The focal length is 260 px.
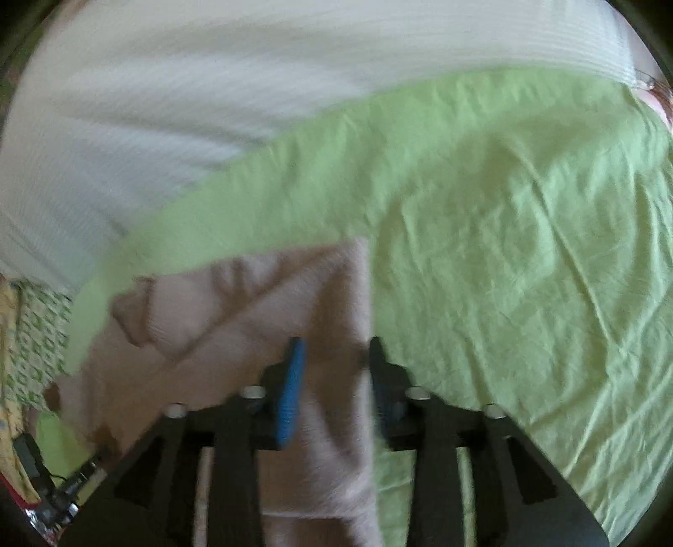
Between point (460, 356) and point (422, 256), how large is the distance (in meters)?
0.063

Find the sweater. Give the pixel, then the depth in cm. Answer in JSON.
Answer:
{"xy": [295, 303], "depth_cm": 15.8}

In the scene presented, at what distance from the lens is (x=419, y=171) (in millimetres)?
178

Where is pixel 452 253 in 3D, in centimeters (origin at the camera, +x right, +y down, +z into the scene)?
(6.9, -1.4, 14.4)

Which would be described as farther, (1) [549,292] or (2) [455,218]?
(2) [455,218]

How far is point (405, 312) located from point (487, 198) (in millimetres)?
95

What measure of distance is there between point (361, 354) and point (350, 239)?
90 mm

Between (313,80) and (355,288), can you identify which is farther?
(313,80)

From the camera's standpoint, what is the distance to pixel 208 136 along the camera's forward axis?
20.6cm

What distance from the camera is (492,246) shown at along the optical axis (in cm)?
13.3

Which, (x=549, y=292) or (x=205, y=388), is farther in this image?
(x=205, y=388)

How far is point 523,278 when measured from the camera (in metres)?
0.119

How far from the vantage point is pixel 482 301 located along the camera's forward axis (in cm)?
12.5

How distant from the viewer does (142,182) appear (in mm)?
224

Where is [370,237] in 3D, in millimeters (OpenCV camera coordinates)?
(23, -27, 175)

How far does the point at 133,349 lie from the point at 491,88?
472mm

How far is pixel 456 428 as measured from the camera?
0.063 metres

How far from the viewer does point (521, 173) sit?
13.7cm
